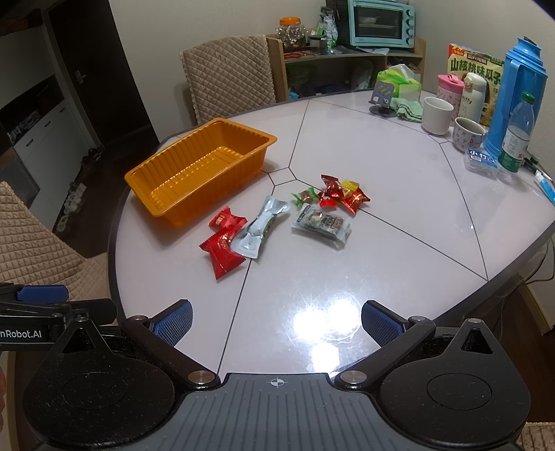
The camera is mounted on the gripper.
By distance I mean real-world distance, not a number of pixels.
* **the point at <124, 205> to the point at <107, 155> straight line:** 104.5 inches.
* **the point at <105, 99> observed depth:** 87.2 inches.
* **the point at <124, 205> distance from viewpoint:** 21.0 inches.
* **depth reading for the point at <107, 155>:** 96.1 inches.
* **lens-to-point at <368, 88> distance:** 31.2 inches.
